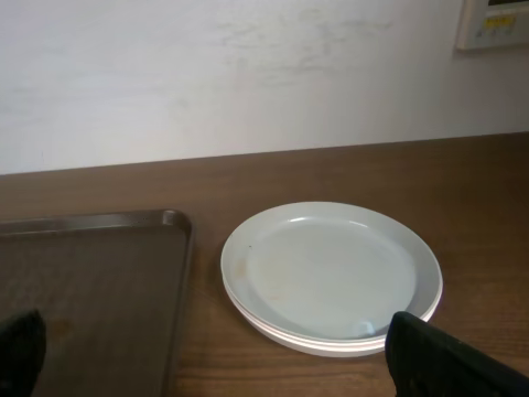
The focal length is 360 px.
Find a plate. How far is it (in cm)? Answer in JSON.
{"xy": [328, 266], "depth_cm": 34.1}
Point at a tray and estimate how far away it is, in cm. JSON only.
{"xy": [93, 268], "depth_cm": 38.7}
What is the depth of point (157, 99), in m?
0.58
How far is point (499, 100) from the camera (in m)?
0.56
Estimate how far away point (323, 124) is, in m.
0.59
